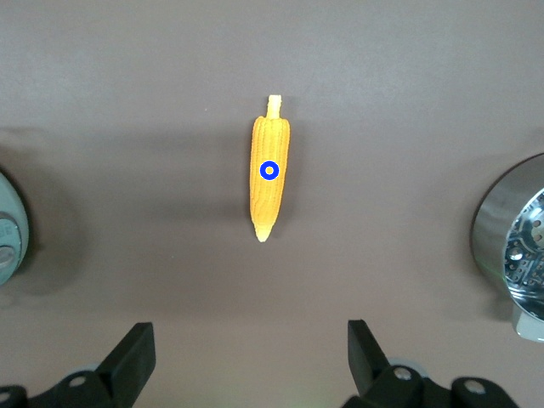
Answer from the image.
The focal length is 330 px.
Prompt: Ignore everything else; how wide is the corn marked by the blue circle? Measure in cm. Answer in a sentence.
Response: The span of the corn marked by the blue circle from edge to edge is 5.0 cm.

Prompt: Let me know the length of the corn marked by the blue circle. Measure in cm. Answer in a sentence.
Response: The longest measurement of the corn marked by the blue circle is around 21.1 cm.

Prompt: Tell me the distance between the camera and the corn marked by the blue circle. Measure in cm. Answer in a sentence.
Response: The corn marked by the blue circle is at a depth of 44.2 cm.

